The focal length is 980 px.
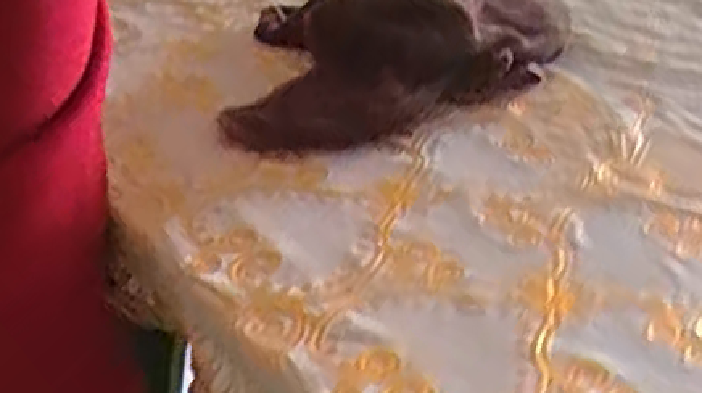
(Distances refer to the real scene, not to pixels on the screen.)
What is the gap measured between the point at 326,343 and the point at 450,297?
46 millimetres

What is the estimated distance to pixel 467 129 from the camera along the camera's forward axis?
1.288ft

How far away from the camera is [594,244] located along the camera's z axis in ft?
1.08

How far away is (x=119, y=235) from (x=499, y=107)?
172 mm

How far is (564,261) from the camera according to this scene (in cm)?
32.0

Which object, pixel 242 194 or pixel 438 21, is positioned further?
pixel 438 21

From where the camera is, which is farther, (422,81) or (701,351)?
(422,81)

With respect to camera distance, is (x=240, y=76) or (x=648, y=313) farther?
(x=240, y=76)

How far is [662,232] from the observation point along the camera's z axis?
0.34m

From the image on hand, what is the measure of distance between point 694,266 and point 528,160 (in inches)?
3.14

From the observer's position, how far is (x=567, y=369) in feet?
0.89

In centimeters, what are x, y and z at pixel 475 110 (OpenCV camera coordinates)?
(5.2, -3.6, 41.1)

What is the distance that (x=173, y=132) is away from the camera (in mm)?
368

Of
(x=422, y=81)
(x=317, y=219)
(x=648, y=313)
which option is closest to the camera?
(x=648, y=313)

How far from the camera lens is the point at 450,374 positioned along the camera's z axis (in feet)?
0.88

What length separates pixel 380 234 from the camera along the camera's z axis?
324mm

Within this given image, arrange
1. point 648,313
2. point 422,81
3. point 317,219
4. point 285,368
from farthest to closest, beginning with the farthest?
point 422,81 → point 317,219 → point 648,313 → point 285,368

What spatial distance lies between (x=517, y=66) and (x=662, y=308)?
161 mm

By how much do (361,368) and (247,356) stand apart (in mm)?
34

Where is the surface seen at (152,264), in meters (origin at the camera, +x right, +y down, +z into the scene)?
(-0.062, 0.021, 0.309)

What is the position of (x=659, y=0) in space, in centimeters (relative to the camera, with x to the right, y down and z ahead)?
(17.7, -11.2, 56.3)

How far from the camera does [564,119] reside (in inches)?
15.98

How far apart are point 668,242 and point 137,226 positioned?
0.18 m
